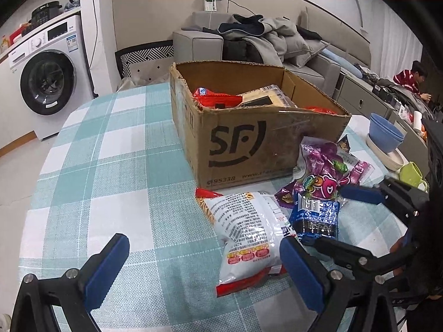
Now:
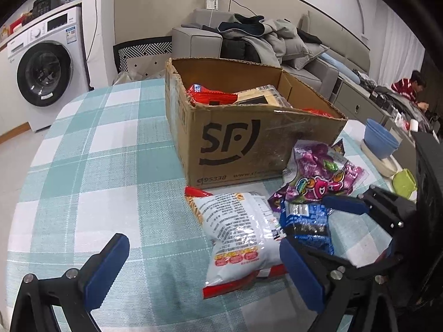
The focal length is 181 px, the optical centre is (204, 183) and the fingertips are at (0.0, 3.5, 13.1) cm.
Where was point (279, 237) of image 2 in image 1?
[289, 233]
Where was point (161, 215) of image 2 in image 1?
[172, 217]
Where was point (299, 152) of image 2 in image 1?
[306, 149]
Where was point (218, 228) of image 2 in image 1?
[230, 227]
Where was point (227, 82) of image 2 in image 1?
[231, 84]
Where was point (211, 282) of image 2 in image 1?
[224, 280]
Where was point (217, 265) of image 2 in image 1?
[229, 263]
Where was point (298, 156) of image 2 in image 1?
[305, 152]
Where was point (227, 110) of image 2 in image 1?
[234, 113]
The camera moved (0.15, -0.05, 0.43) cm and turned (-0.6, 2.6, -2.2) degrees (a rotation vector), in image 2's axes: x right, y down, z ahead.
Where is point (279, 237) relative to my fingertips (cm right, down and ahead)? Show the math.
In image 1: (289, 233)
Lens distortion: too large to triangulate
Depth ≈ 13.5 cm
Right of the camera ≈ 6.1 cm
Down from the camera ≈ 4.4 cm
From the fingertips = (right, down, depth) - fingertips = (6.1, 4.4, 13.5) - (0.0, 3.5, 13.1) = (6.1, 0.9, 0.4) cm
Between the fingers? no
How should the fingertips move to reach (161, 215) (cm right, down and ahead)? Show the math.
In image 1: (172, 217)
Lens distortion: small
With the camera's turn undone = (172, 217) rotated by (0.6, -2.6, 2.2) degrees = (162, 214)
Parallax in x = 162 - 161 = 1 px, too small to triangulate
Depth ≈ 18.4 cm
Right of the camera = (x - centre x) * depth / focal length = (161 - 204) * 18.4 / 181 = -4.4 cm
Down from the camera = (y - centre y) * depth / focal length = (215 - 183) * 18.4 / 181 = 3.3 cm
From the fingertips = (right, down, depth) - fingertips = (-4.4, 3.3, 18.4) - (0.0, 3.5, 13.1) = (-4.4, -0.2, 5.3) cm
Between the fingers? no
